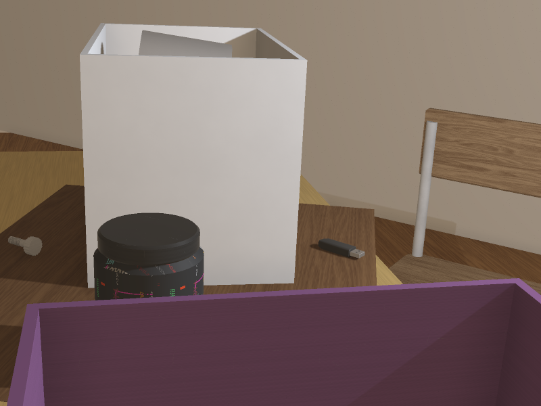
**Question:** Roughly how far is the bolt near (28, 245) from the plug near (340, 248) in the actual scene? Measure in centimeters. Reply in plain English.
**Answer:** 32.9 centimeters or so.

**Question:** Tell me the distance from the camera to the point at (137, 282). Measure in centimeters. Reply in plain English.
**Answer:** 52.3 centimeters.

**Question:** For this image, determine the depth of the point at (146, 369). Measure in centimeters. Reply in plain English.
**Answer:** I'd say 43.2 centimeters.

